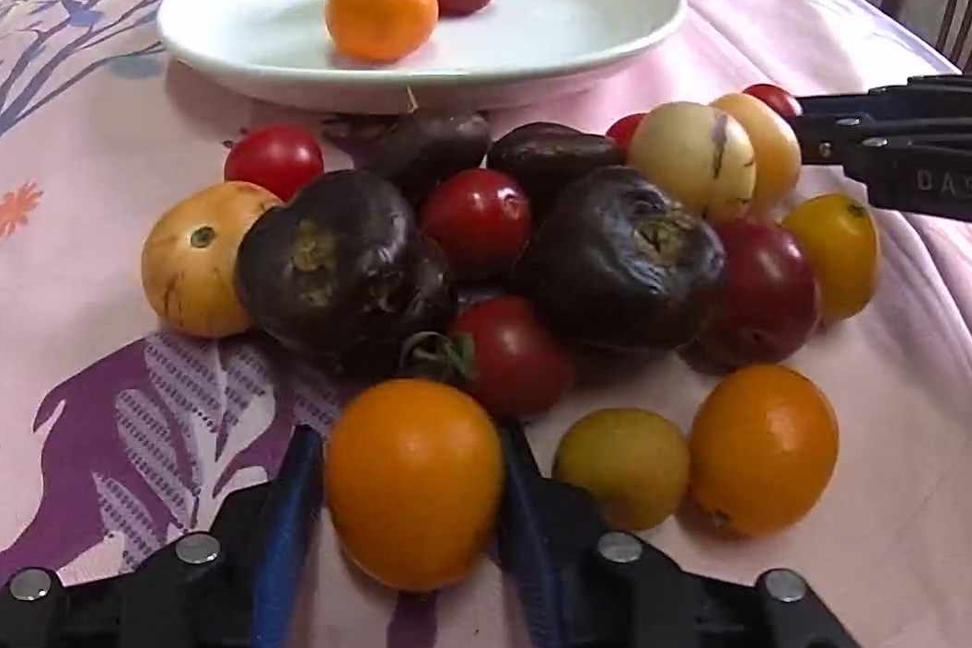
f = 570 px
Q1. What distance is the white plate at (579, 2) from the camera at? No need to be exact. Use a full sentence.
A1. The z-distance from the camera to the white plate at (579, 2) is 10 in.

Q2. What distance is the orange at (415, 468) from the camera at? No need to be exact. Use a full sentence.
A2. The z-distance from the camera to the orange at (415, 468) is 4 in.

Q3. For the orange at (415, 468), is its width over 2.1 in? Yes or no?
A3. no

Q4. Could you work out the distance between the white plate at (579, 2) and the orange at (415, 468)? No need to be exact. Use a full sentence.
A4. The Euclidean distance from the white plate at (579, 2) to the orange at (415, 468) measures 11 in.

